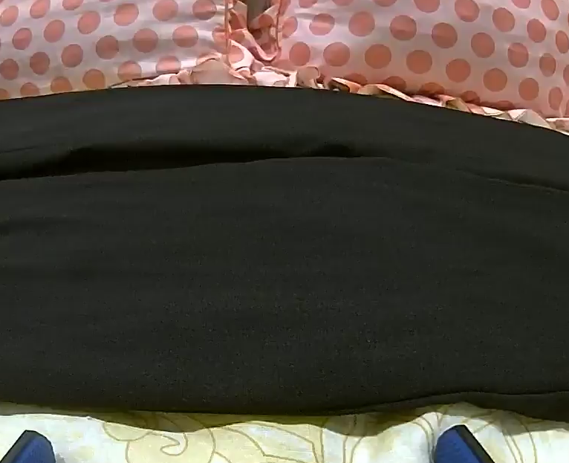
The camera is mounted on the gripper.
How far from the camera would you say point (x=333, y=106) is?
roughly 32.8 centimetres
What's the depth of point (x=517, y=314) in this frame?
roughly 14.5 centimetres
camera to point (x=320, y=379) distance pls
roughly 11.8 centimetres
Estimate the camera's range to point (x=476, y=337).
roughly 13.3 centimetres
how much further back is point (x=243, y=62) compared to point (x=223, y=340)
roughly 34.5 centimetres
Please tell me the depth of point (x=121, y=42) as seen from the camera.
roughly 46.3 centimetres
